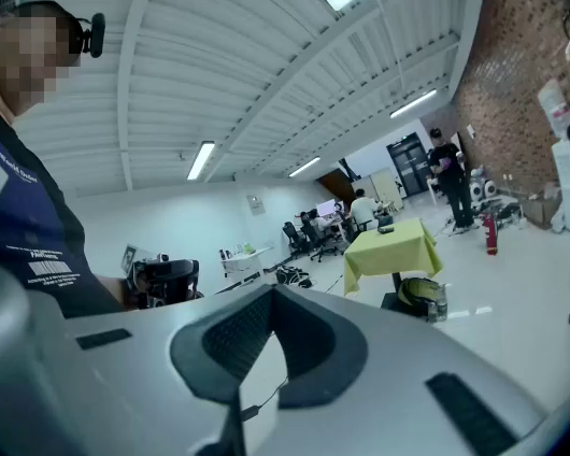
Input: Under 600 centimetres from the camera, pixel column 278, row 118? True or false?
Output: True
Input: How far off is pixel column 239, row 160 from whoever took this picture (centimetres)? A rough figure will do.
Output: About 369 centimetres
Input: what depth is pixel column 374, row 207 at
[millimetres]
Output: About 2883 millimetres
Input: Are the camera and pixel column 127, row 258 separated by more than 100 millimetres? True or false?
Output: True
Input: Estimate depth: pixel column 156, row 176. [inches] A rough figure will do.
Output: About 109 inches
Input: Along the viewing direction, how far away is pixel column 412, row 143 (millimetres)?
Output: About 6360 millimetres
